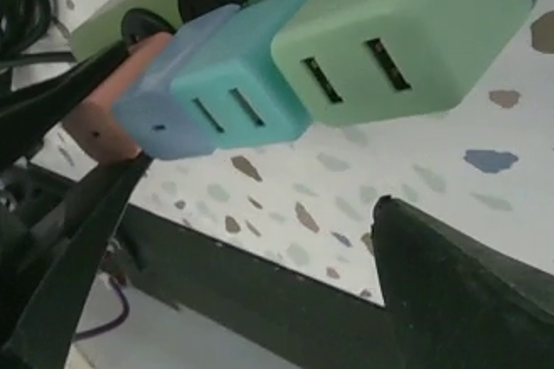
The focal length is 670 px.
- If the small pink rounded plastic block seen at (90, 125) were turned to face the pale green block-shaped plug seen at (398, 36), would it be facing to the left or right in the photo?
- right
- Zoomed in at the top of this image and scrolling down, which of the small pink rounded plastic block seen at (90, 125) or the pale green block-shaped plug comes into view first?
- the pale green block-shaped plug
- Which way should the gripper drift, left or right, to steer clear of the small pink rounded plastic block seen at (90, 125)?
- right
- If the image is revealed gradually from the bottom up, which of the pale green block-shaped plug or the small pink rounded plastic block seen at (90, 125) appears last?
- the pale green block-shaped plug
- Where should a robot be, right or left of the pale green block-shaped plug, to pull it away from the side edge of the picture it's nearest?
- left
